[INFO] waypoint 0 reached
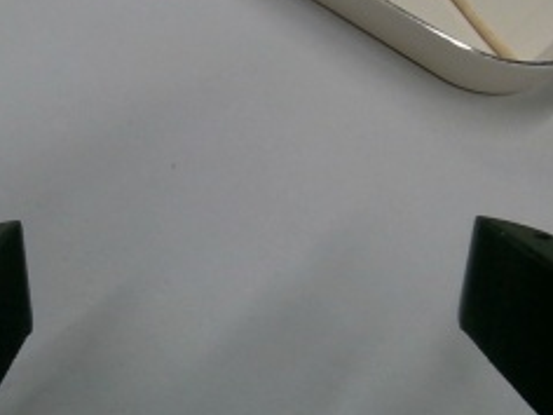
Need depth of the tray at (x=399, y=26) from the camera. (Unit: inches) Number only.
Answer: 6.9
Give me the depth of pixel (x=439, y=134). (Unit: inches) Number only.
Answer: 6.7
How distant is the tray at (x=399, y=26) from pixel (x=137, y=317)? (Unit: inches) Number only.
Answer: 4.9
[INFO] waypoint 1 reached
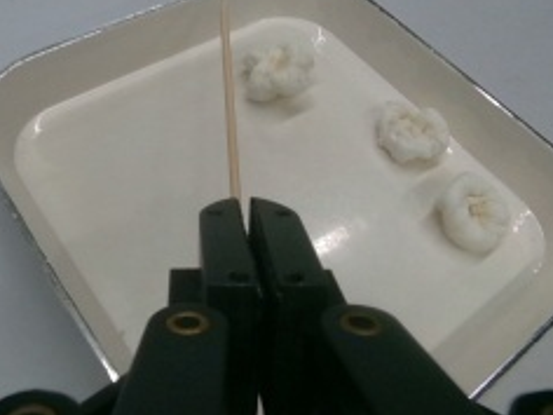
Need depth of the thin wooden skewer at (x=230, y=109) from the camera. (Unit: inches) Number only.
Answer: 6.9
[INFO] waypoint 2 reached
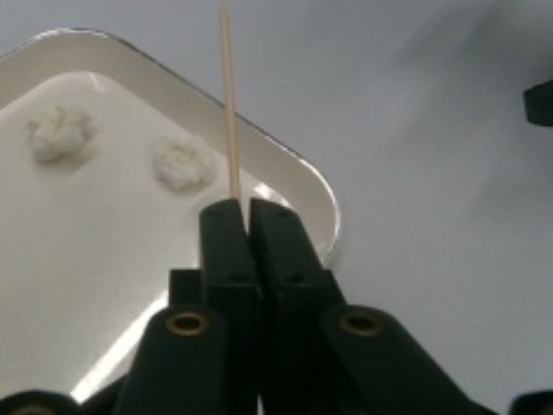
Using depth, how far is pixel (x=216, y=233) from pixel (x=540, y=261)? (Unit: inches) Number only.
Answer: 6.8
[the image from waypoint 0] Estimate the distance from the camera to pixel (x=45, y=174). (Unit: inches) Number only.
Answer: 5.4
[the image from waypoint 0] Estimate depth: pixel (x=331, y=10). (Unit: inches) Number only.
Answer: 7.6
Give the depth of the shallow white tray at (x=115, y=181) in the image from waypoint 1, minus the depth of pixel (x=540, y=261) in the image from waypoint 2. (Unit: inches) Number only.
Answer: -2.6
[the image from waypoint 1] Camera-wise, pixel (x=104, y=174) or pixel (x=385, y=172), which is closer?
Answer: pixel (x=104, y=174)
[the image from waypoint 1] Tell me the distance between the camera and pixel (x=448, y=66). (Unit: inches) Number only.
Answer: 7.4
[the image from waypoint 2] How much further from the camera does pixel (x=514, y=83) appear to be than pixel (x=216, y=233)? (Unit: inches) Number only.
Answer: 7.4
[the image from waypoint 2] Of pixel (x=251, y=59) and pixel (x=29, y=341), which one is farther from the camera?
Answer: pixel (x=251, y=59)
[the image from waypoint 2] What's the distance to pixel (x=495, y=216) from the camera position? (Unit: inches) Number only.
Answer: 9.0
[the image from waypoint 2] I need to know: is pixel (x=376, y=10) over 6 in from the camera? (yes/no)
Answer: Yes
